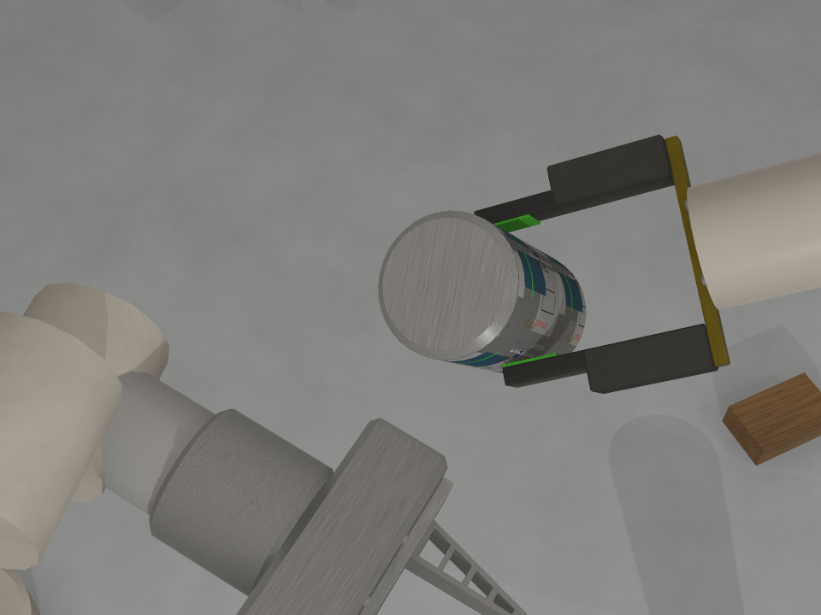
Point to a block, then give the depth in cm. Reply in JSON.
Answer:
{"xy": [776, 418], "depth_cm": 81.0}

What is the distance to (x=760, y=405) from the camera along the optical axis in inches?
32.14

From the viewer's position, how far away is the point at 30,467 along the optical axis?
425 mm

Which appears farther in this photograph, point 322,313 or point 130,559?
point 322,313

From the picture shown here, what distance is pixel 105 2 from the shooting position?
111.2 centimetres

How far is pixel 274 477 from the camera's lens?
0.49 metres

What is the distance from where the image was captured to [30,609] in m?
0.71

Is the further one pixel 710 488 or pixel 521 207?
pixel 710 488

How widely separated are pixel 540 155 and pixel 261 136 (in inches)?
9.76

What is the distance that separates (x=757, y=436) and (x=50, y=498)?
1.741ft

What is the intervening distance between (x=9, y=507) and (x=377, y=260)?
53.1cm

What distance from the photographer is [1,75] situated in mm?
1047

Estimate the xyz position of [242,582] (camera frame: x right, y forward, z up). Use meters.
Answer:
(-0.074, 0.496, -0.120)

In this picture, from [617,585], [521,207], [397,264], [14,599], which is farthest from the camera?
[617,585]

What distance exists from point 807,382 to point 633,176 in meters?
0.38

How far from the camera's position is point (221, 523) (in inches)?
19.24

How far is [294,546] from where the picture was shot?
487 millimetres

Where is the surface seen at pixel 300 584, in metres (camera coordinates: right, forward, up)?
(-0.046, 0.478, -0.117)
